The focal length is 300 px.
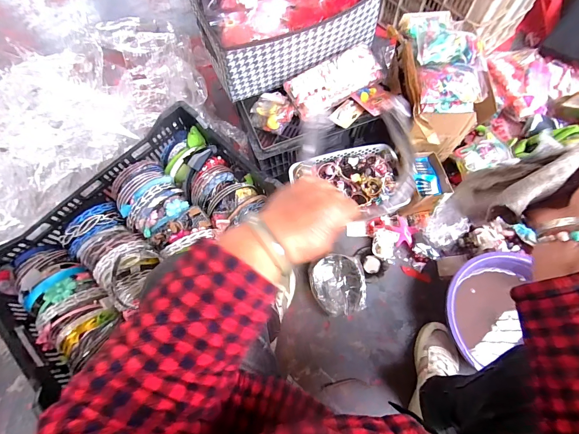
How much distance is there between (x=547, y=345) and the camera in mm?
282

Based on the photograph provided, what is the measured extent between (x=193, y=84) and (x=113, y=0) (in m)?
0.890

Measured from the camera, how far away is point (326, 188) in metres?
0.311

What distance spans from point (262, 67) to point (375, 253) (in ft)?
1.791

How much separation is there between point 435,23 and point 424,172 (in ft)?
1.225

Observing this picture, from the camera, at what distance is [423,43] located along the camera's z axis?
67.4cm

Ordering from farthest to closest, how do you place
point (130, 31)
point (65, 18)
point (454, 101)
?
1. point (65, 18)
2. point (130, 31)
3. point (454, 101)

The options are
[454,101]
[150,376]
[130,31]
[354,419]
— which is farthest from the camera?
[130,31]

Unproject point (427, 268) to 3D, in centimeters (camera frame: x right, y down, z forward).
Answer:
(36.6, 13.8, 79.7)

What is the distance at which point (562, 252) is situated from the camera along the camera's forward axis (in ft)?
0.973

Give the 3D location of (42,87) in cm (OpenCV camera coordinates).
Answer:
(-66.7, -34.9, 81.2)

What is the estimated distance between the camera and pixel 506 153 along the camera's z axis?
82.9cm

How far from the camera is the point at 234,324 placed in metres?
0.256

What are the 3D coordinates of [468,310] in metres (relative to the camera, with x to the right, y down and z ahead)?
(0.448, 0.234, 0.755)

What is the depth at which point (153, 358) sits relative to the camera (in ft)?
0.773

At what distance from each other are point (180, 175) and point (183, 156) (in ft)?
0.172

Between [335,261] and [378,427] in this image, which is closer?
[378,427]

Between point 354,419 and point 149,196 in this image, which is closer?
point 354,419

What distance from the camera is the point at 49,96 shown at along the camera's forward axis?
32.66 inches

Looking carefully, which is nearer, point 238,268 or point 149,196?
point 238,268

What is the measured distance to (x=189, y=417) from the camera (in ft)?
0.827

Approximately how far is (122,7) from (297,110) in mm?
1109

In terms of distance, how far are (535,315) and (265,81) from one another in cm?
70.3
